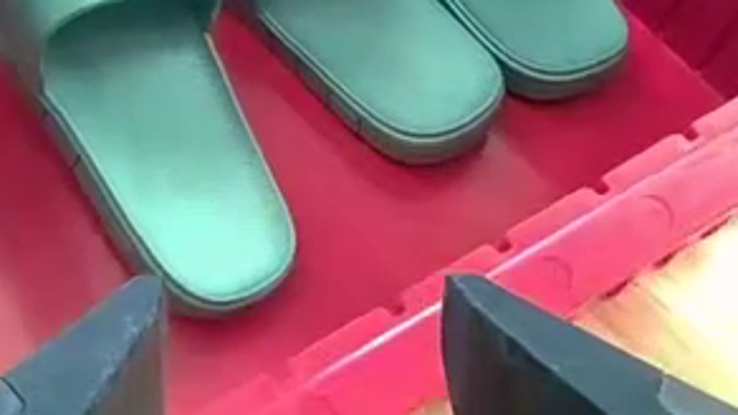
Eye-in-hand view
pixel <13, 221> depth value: 31.7 centimeters
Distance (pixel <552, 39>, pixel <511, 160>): 5.5 centimeters
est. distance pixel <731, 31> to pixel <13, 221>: 31.5 centimeters
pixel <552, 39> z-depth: 36.5 centimeters
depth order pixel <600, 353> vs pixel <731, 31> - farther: pixel <731, 31>
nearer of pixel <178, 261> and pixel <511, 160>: pixel <178, 261>
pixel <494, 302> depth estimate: 9.8 centimeters
